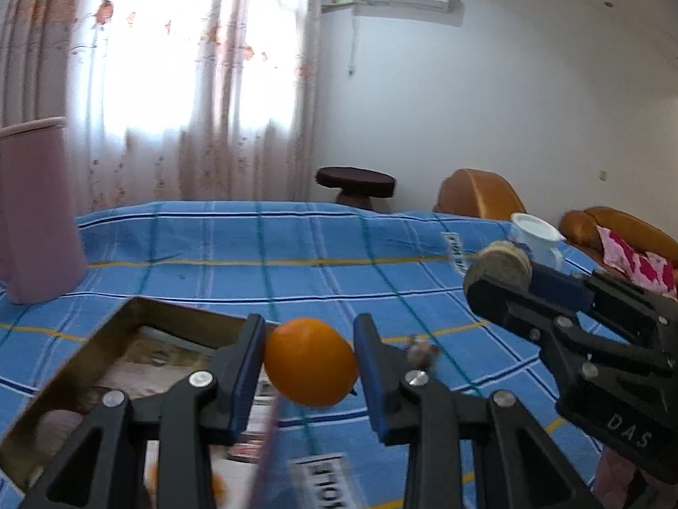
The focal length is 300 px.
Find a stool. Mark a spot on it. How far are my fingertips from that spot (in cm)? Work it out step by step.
Where the fingertips would meet: pixel (308, 324), depth ~ 13.1 cm
Stool: pixel (359, 184), depth ~ 205.5 cm
Ahead = object depth - fingertip depth = 205.5 - 13.1 = 192.4 cm
Right of the fingertips ~ 35.8 cm
Down from the fingertips ~ -46.9 cm
Distance = sqrt(ahead**2 + right**2 + down**2) = sqrt(192.4**2 + 35.8**2 + (-46.9)**2) = 201.2 cm
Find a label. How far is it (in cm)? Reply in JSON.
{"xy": [329, 476], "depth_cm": 14.7}
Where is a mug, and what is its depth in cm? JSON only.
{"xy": [533, 235], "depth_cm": 37.2}
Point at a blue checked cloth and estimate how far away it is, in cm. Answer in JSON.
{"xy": [283, 262], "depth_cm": 40.0}
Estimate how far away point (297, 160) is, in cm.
233.1
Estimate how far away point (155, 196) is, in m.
1.128
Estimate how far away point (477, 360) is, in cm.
24.9
